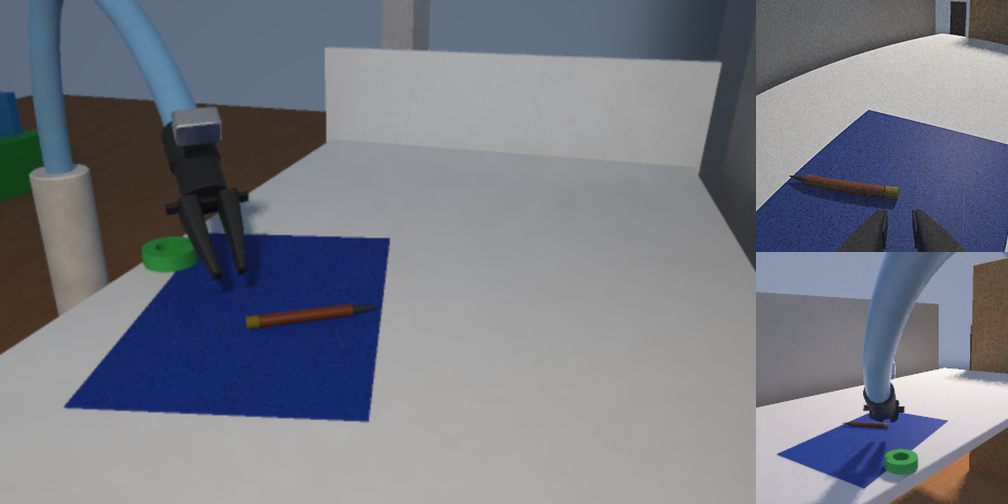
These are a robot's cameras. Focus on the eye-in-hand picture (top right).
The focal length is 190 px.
> I'd like the distance from the camera to the marker @ [849, 186].
A) 400 mm
B) 188 mm
B
> I'd like the distance from the camera to pixel [897, 121].
A) 298 mm
B) 152 mm
A
> I'd like the distance from the camera to pixel [958, 117].
A) 433 mm
B) 293 mm
B
> I'd like the distance from the camera to pixel [956, 144].
A) 240 mm
B) 776 mm
C) 355 mm
D) 525 mm
A
> I'd like the distance from the camera to pixel [878, 130].
A) 661 mm
B) 282 mm
C) 432 mm
D) 184 mm
B
> I'd like the distance from the camera to pixel [824, 73].
A) 900 mm
B) 546 mm
C) 331 mm
B
> From the camera, how far is pixel [967, 137]?
A) 655 mm
B) 1062 mm
C) 248 mm
D) 403 mm
C
> Under 520 mm from the camera, pixel [944, 102]?
A) No
B) Yes
B
